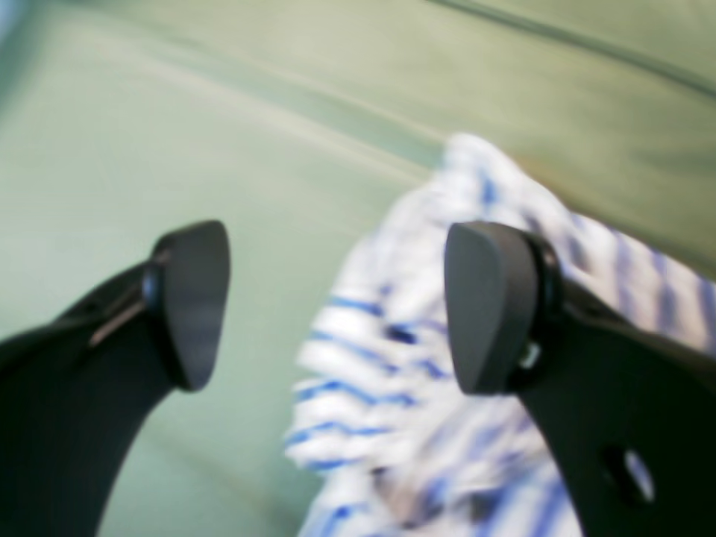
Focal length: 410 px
Input: What distance separates the shirt at [377, 372] from the camera?
A. 67 millimeters
B. 125 millimeters
C. 36 millimeters
D. 235 millimeters
Output: D.
Input: In terms of distance from the camera, does the spot at pixel [665, 274] exceed the spot at pixel [53, 74]?
A. Yes
B. No
Output: B.
Input: Of the spot at pixel [335, 101] and the spot at pixel [382, 419], which has the smaller depth?
A. the spot at pixel [382, 419]
B. the spot at pixel [335, 101]
Output: A.
Input: What's the camera depth reading for the spot at pixel [344, 275]?
A. 34 millimeters
B. 66 millimeters
C. 129 millimeters
D. 252 millimeters
Output: D.
Input: Tell me the distance between the shirt at [377, 372] and the spot at pixel [53, 74].
A. 207 millimeters
B. 358 millimeters
C. 1072 millimeters
D. 619 millimeters
Output: B.
Input: If I'm looking through this camera, how far away is the spot at pixel [374, 270]?
A. 145 millimeters
B. 49 millimeters
C. 84 millimeters
D. 250 millimeters
Output: D.
